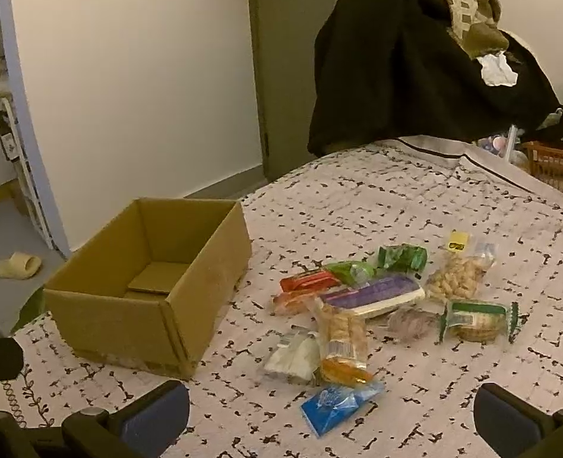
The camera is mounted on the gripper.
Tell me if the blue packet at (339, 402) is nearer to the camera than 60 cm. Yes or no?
yes
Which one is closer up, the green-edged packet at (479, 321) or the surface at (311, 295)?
the green-edged packet at (479, 321)
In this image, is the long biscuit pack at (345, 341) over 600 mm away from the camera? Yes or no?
no
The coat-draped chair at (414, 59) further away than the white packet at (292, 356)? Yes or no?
yes
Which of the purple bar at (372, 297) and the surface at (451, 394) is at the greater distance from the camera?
the purple bar at (372, 297)
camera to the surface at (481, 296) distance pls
around 445 mm
